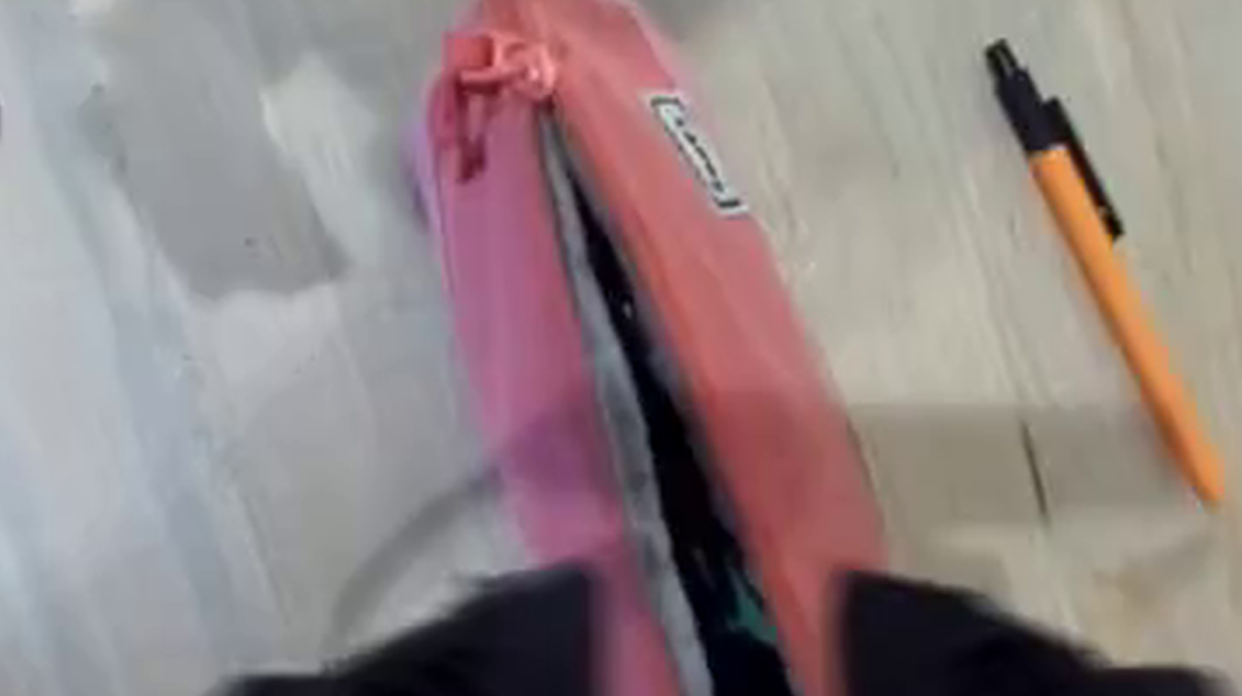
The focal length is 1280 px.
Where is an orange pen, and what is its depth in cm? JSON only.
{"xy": [1110, 267], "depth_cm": 36.4}
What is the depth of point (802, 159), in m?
0.37
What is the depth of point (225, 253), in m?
0.37
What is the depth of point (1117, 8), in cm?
36.4
